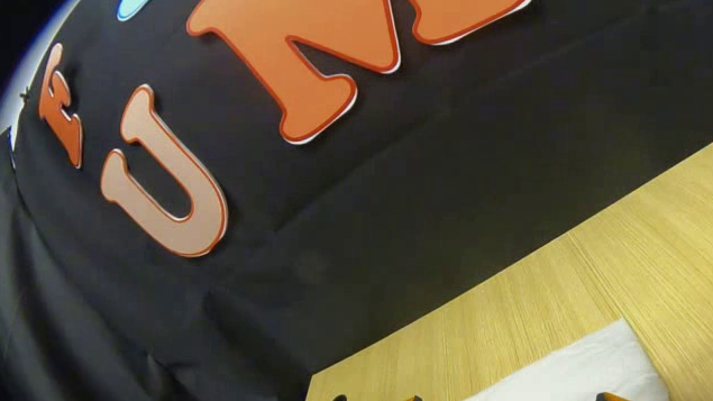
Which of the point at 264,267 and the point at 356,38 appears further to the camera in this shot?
the point at 264,267

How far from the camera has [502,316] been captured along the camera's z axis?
452mm

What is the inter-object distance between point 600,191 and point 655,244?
136 mm

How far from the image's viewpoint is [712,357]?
0.543ft

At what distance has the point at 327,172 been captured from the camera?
0.491 metres

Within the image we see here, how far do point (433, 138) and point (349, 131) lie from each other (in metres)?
0.108

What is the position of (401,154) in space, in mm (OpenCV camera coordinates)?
(56, -67, 460)

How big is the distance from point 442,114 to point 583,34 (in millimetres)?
213

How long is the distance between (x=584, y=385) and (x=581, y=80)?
1.321ft

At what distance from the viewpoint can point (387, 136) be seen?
0.451 m

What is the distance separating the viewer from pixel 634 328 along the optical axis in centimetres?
26.5

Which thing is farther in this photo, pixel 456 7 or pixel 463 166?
pixel 463 166

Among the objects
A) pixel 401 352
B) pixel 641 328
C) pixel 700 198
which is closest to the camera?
pixel 641 328

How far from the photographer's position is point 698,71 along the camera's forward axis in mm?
306

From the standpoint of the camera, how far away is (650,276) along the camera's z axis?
299 millimetres

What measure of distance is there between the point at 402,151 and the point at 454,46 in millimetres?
162

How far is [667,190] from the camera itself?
37.8cm

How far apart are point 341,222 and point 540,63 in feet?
1.187

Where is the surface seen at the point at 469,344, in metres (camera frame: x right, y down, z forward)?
(0.152, 0.234, 0.456)

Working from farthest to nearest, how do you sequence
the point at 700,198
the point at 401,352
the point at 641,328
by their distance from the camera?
the point at 401,352
the point at 700,198
the point at 641,328

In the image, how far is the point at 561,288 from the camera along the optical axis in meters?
0.403

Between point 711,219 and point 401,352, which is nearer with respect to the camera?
point 711,219

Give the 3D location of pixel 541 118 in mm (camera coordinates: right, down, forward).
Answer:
(224, -126, 402)
